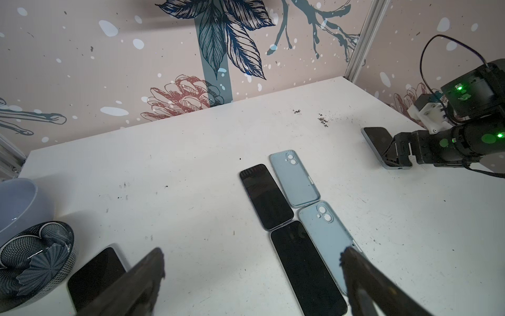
Input: I want to know how far the light blue phone case at <297, 184> is from the camera. Tell me briefly.
Output: Maybe 42.7 cm.
Input: What is the maximum extent of the light blue phone case at <297, 184>? Tell me briefly.
Output: It measures roughly 15.0 cm.
